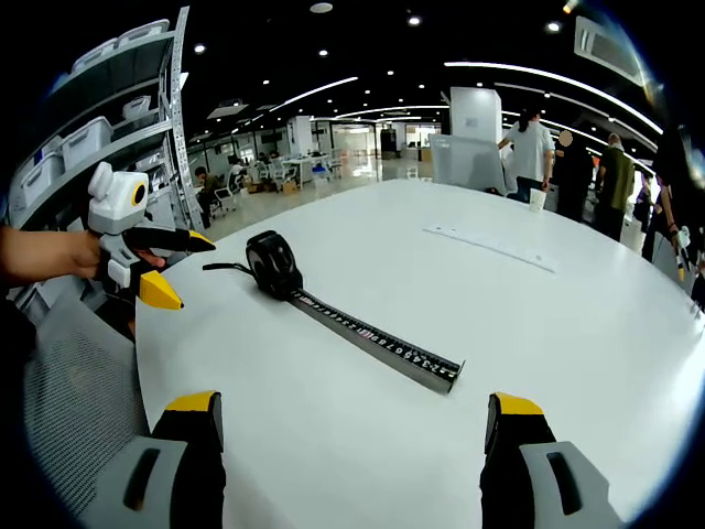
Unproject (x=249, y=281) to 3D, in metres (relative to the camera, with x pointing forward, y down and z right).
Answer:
(0.352, 0.001, -0.172)

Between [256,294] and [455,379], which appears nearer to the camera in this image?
[455,379]

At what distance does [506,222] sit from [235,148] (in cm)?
622.5

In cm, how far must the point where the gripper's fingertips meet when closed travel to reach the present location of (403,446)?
7.3

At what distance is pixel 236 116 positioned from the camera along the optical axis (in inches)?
148.51

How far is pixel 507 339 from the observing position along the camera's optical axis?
215 mm

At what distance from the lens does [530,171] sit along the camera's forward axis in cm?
146.6

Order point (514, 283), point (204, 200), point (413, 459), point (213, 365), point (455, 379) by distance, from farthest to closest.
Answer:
point (204, 200) > point (514, 283) > point (213, 365) > point (455, 379) > point (413, 459)

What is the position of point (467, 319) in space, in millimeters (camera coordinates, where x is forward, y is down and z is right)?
(250, 45, 132)

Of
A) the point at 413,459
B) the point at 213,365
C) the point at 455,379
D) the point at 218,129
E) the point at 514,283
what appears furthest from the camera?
the point at 218,129

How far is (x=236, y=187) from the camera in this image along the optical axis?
4.148 metres

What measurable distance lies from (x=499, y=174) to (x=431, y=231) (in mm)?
962

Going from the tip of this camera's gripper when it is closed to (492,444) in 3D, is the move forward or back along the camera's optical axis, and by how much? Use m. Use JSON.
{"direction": "back", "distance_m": 0.061}

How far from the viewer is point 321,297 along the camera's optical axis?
30.4cm

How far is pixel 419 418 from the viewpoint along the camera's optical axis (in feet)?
0.526

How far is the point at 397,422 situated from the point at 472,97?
545.1 cm

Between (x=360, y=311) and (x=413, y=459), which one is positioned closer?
(x=413, y=459)

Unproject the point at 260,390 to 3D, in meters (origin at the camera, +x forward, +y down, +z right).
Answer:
(0.188, 0.103, -0.089)

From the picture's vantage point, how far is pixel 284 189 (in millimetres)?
4134

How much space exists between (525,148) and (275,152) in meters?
5.529

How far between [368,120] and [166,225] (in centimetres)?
561.7

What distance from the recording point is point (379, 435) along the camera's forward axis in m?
0.151

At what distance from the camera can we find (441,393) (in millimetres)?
176

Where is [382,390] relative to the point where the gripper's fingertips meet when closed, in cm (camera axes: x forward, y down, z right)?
(6.1, 3.4, 2.0)

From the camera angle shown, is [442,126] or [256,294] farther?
[442,126]

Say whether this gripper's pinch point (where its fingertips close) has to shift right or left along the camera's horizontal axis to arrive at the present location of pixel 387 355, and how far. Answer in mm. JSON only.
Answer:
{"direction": "right", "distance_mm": 26}

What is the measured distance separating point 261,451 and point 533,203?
97.6 centimetres
